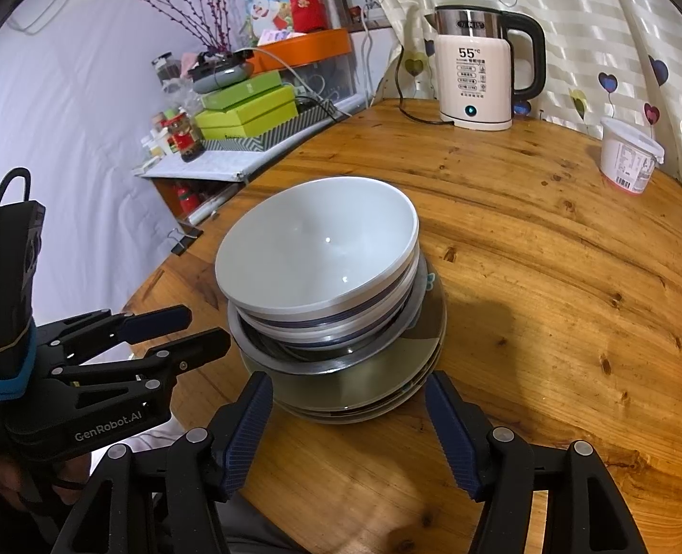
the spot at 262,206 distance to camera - 18.6 centimetres
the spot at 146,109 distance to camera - 77.8 centimetres
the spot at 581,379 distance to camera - 14.8 centimetres
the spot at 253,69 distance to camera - 54.0 centimetres
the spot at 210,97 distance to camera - 53.1 centimetres
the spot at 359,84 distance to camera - 71.9 centimetres
